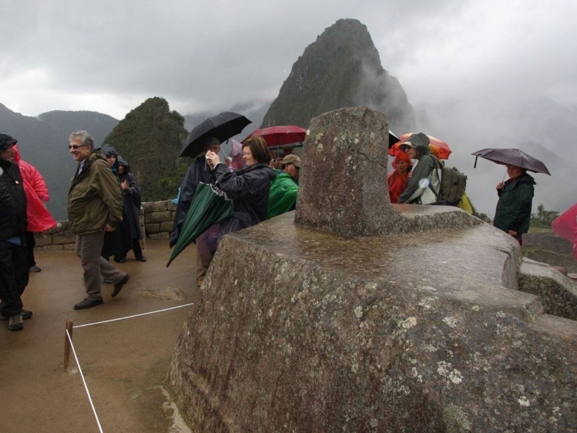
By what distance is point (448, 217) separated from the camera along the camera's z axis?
3.08 m

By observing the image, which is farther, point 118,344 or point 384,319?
point 118,344

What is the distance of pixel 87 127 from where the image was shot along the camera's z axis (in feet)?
125

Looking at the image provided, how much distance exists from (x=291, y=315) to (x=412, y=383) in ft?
2.16

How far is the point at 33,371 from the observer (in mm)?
3307

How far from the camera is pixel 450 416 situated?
51.6 inches

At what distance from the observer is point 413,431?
1.38m

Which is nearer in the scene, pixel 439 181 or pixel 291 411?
pixel 291 411

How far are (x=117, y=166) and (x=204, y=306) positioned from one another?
15.5 feet

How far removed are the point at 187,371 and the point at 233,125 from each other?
10.3 feet

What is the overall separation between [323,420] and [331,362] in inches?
8.9

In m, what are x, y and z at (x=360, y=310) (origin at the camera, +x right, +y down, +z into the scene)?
(0.29, 0.38, 1.67)

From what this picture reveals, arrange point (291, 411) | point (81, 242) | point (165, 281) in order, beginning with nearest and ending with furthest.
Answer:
point (291, 411)
point (81, 242)
point (165, 281)

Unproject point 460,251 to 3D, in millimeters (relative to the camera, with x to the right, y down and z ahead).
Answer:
(951, 196, 2297)

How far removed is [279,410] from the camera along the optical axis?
1.85 m

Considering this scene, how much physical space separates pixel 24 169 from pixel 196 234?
11.4 feet

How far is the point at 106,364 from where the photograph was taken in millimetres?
3367

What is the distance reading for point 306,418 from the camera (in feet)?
5.64

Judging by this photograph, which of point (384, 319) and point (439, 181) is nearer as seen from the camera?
point (384, 319)

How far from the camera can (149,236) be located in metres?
8.92

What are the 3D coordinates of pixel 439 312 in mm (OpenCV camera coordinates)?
(543, 344, 1488)

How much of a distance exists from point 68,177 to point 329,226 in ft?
91.3

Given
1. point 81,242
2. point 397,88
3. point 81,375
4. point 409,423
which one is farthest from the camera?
point 397,88
